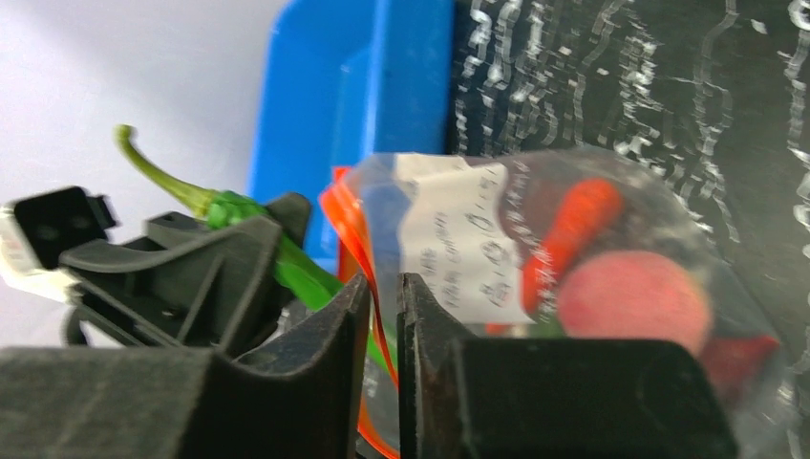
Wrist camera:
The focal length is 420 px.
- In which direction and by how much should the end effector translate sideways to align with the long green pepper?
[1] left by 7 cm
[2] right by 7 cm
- 1
